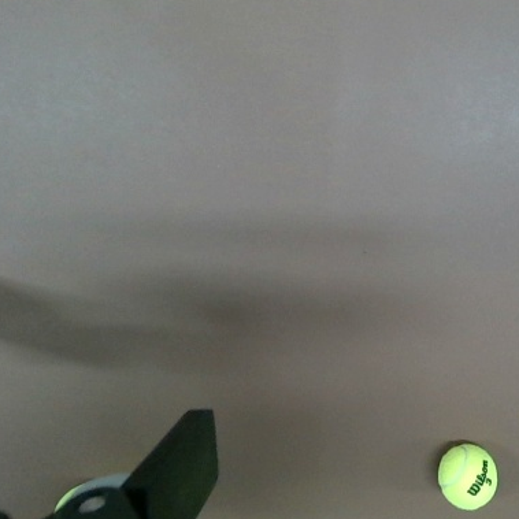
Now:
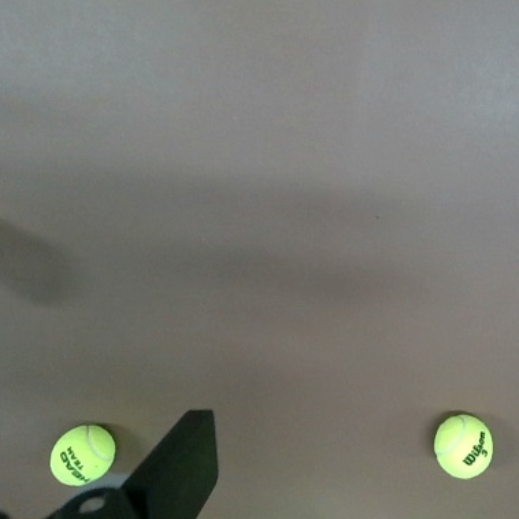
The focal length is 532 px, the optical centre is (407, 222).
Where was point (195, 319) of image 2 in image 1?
[191, 367]
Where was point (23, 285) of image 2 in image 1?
[19, 345]
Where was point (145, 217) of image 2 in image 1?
[137, 268]
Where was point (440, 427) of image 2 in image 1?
[442, 458]
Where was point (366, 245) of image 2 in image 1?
[355, 281]
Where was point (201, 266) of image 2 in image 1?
[195, 313]
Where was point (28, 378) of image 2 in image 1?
[27, 439]
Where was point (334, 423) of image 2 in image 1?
[337, 462]
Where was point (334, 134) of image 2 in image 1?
[316, 175]
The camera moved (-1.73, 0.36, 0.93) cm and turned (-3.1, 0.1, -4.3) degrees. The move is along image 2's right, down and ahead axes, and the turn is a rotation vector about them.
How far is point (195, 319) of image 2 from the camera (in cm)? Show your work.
Match in image 1: (191, 367)
Lens distortion: small
With the camera's turn undone = (191, 367) rotated by (3.1, -0.1, 4.3) degrees = (184, 320)
Parallax in x = 184 - 195 = -11 px
Pixels from centre = 184 - 407 = -223 px
Depth = (focal length * move right - pixels from centre * move ahead) / parallax = (532 * (-1.73) - (-223) * 0.93) / (-11) = (-920.36 - (-207.39)) / (-11) = -712.97 / (-11) = 64.8 cm
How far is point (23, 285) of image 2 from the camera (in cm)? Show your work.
Match in image 1: (19, 345)
Lens distortion: small
With the camera's turn undone = (19, 345) rotated by (3.1, -0.1, 4.3) degrees = (14, 286)
Parallax in x = 14 - 23 = -9 px, too small to triangulate
Depth by eye ≈ 64.2 cm
